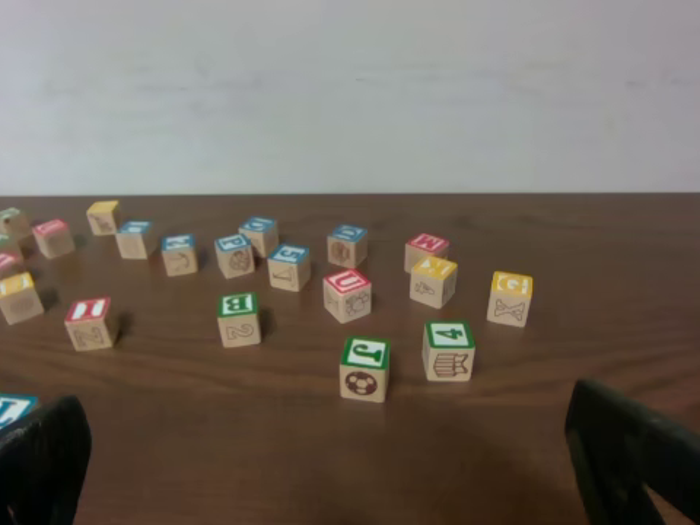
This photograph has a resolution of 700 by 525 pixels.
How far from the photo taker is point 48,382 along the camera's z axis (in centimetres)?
33.5

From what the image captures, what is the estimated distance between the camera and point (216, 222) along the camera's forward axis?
1.835 ft

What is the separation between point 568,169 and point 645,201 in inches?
3.72

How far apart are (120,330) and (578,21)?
556 millimetres

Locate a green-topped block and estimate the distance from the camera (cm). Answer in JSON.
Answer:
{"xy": [448, 350], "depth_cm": 32.3}

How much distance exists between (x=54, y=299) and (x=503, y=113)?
0.525 meters

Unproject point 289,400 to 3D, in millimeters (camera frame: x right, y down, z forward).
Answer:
(-42, 94, 323)

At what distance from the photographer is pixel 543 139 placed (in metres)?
0.584

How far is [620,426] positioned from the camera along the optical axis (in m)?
0.083

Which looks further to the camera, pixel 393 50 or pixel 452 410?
pixel 393 50

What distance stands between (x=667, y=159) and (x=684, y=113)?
5.5 cm

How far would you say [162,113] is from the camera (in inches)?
22.89

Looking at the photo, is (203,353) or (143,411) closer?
(143,411)

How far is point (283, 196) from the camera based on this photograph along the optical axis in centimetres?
62.1

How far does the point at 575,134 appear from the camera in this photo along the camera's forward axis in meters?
0.580

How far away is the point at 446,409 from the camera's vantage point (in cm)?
31.6

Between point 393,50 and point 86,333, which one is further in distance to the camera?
point 393,50

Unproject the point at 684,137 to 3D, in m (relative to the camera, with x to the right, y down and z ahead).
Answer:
(0.390, -0.146, 0.578)
